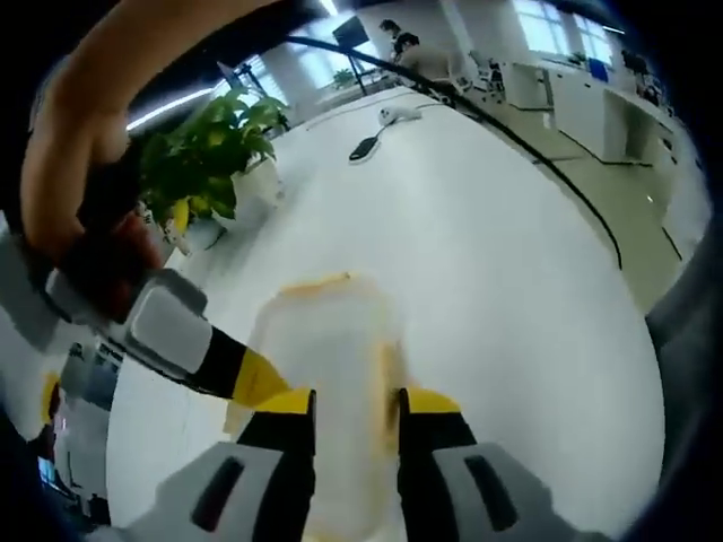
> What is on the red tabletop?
The tabletop is white, not red, and it has a leafy plant and a few small items on it.
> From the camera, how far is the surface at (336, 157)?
550 millimeters.
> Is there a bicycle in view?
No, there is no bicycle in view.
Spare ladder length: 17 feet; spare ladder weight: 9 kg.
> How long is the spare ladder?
The spare ladder is 17 feet long.
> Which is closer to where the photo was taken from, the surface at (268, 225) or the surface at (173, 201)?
The surface at (173, 201).
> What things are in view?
Table, plants, gripper, cable, people, windows, cabinets.
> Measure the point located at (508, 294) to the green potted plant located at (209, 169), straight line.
486 millimeters.
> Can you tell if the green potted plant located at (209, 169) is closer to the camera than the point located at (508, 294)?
No.
